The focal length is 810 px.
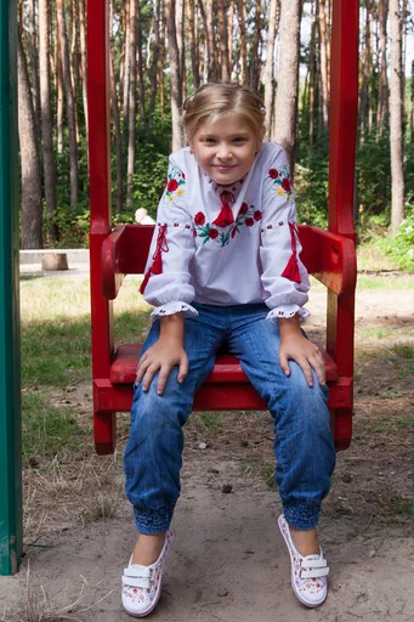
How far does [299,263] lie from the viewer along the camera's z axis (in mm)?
2211

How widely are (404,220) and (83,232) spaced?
315 inches

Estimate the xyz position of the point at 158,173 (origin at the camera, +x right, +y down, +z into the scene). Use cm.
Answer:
(-132, -375, 2207)

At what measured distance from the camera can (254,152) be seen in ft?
7.31

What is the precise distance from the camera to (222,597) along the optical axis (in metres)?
2.19

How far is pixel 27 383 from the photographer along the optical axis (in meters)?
4.67

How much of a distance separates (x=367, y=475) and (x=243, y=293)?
4.04ft

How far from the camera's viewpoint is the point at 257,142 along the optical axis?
88.5 inches

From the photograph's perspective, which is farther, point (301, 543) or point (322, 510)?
point (322, 510)

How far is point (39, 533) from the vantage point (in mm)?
2585

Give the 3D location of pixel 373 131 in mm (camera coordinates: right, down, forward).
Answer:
(4677, -5035, 22741)

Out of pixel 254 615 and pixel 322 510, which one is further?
pixel 322 510

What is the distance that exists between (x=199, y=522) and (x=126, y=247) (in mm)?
945

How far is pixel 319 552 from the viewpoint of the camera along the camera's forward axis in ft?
7.01

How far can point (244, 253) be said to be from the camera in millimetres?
2299

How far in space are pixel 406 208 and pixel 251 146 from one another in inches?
530

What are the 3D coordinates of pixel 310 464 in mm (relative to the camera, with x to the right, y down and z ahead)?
(258, 384, 2030)

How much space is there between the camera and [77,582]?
2251 millimetres

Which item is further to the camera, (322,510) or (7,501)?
(322,510)

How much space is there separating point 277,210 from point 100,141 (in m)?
0.53

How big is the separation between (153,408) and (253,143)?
767 mm
